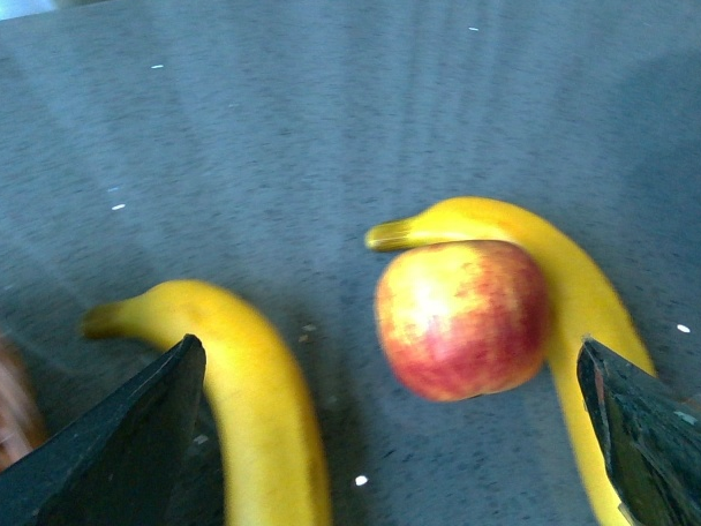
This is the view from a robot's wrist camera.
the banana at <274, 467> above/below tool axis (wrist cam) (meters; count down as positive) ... 0.085
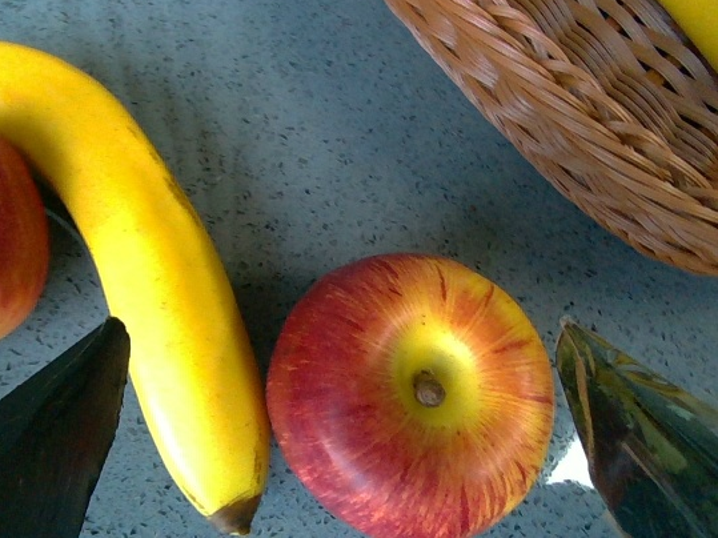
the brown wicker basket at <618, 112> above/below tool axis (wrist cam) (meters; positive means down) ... -0.020
